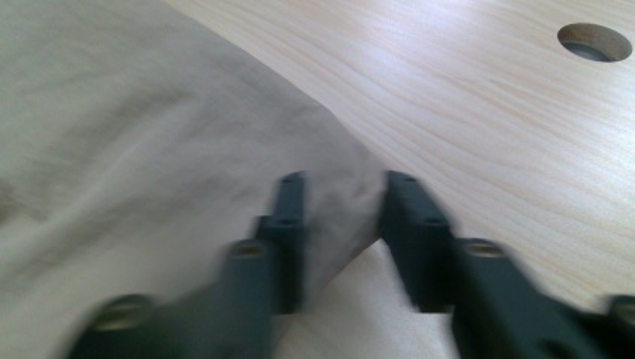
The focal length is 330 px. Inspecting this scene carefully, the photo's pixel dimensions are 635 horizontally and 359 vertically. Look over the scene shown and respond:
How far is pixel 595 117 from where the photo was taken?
0.21 metres

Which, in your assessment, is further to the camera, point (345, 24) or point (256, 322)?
point (345, 24)

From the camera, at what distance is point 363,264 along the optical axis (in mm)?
162

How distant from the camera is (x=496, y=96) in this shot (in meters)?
0.22

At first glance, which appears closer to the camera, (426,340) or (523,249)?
(426,340)

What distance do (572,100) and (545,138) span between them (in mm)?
43

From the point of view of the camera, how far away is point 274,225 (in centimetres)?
7.5

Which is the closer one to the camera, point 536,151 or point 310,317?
point 310,317

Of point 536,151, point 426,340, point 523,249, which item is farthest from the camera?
point 536,151

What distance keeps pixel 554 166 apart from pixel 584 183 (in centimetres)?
1.7

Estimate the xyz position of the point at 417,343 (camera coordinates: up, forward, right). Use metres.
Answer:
(-0.072, 0.141, 0.044)

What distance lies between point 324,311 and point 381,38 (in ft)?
0.70

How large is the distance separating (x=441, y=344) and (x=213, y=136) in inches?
5.67

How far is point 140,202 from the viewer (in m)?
0.15

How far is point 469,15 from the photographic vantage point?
275 mm

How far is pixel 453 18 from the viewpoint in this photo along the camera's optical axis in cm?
27.3

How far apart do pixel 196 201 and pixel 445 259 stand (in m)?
0.12

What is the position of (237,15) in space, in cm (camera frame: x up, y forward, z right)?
(14.7, 29.0, -7.1)

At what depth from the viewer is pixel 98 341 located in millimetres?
52

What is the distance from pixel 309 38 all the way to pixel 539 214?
207 mm

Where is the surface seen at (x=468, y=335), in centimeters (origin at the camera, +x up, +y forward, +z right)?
(-3.1, 6.3, 3.0)

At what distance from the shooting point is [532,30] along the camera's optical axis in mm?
260

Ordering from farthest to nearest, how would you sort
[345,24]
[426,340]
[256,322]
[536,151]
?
[345,24], [536,151], [426,340], [256,322]
